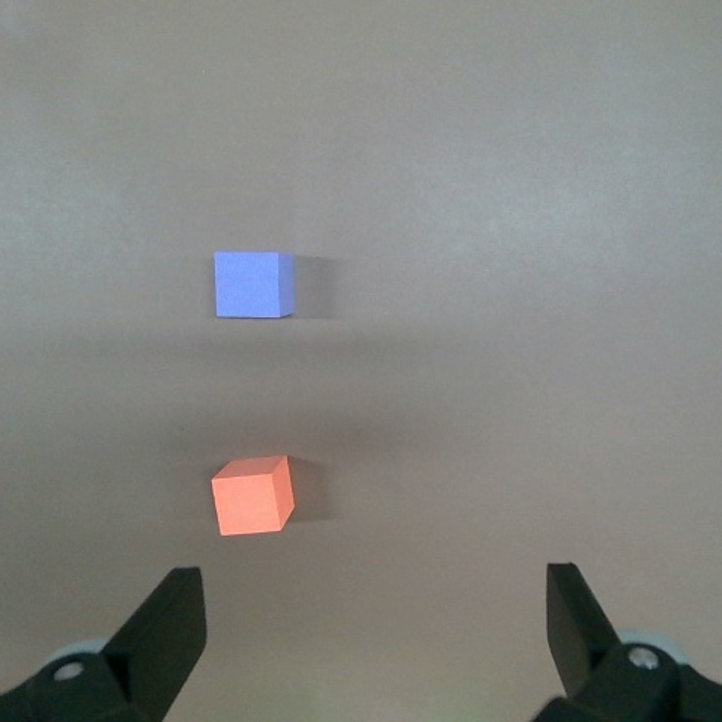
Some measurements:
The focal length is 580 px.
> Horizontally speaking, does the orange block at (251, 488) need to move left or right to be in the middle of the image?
right
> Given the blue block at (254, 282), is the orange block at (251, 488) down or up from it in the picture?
down
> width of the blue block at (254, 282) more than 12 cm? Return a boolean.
false
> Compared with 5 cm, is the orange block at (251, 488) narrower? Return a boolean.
false
